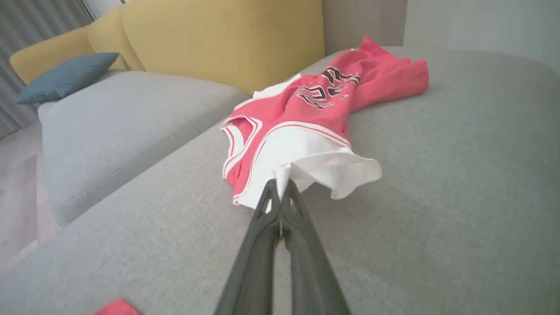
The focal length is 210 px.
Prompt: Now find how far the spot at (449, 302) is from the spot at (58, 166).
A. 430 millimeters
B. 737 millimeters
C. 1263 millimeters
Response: B

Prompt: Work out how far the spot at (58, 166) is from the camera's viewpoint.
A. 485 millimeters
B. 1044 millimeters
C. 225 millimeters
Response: A

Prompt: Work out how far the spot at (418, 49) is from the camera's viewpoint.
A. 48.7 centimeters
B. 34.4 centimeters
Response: A

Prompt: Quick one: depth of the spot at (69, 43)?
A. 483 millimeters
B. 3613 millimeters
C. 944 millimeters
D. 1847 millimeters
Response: D

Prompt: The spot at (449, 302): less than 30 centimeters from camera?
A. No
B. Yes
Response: B

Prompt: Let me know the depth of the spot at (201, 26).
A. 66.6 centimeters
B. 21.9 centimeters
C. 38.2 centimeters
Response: A

